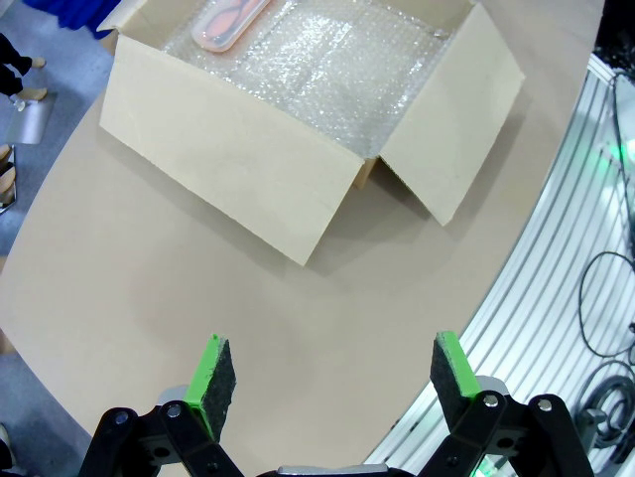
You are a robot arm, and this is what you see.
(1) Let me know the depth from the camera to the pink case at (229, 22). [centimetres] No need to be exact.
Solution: 41 centimetres
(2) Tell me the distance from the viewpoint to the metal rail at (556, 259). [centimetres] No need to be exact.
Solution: 54 centimetres
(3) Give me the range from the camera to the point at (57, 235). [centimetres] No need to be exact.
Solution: 42 centimetres
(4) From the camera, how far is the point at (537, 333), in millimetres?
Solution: 526 millimetres
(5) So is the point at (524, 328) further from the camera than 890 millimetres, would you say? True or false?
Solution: False
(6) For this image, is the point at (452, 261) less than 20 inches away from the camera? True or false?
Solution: True
